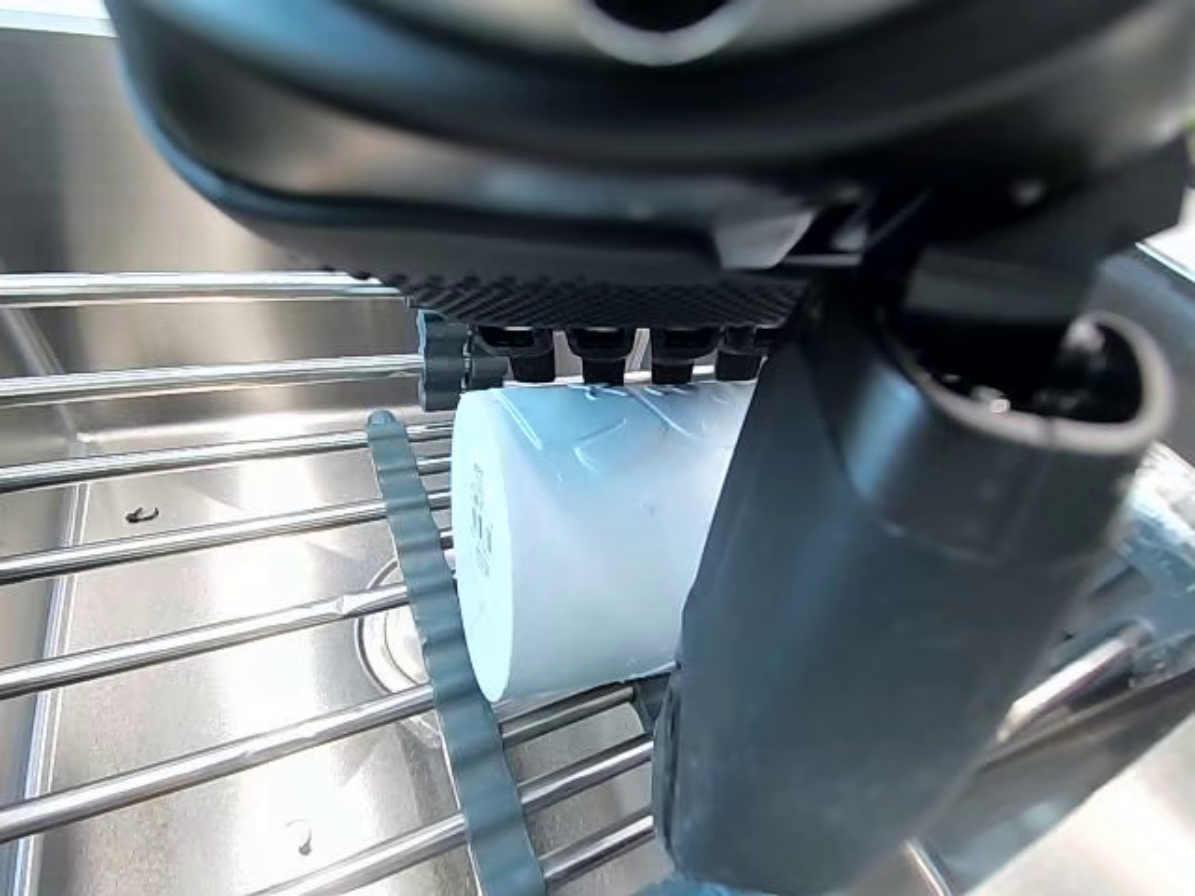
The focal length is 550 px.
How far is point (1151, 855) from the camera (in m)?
0.121
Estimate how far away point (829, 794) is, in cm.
6.2
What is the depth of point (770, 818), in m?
0.067
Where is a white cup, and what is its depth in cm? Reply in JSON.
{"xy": [587, 486], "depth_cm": 8.8}
